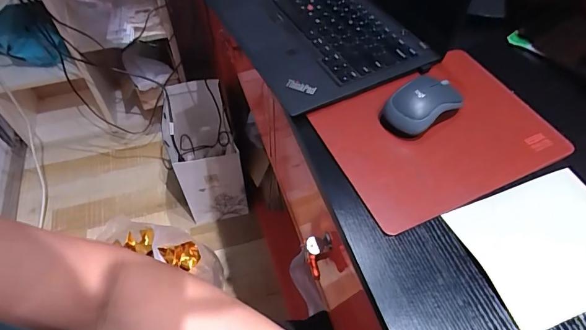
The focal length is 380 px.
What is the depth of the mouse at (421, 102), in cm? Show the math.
Edges: (383, 126), (451, 84)
True span ≈ 8.6 cm
Span in pixels = √((451 − 383)² + (126 − 84)²) = 80 px
Depth = focal length × true span ÷ span in pixels = 380 × 8.6 ÷ 80 = 40.9 cm
